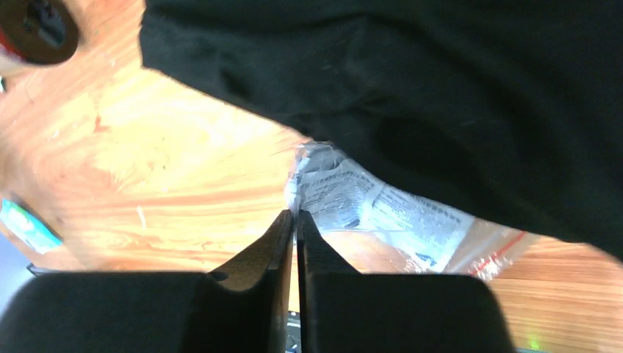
Camera distance of the spot at pixel [383, 27] in cm?
10.8 cm.
So how far away from us is the spot at pixel [136, 160] in this picture in cm?
25.3 cm.
From this vantage point, how far off is the spot at pixel [153, 201] in cm?
27.7 cm.
Find which of the spot at pixel [453, 237] and the spot at pixel [608, 170] lies farther from the camera.
The spot at pixel [453, 237].
Please tell me the depth of the spot at pixel [449, 98] as seen from the camera. Use cm.
10.7 cm.
Tell me the distance from the camera to the spot at pixel [516, 174]. Use cm.
11.0 cm.
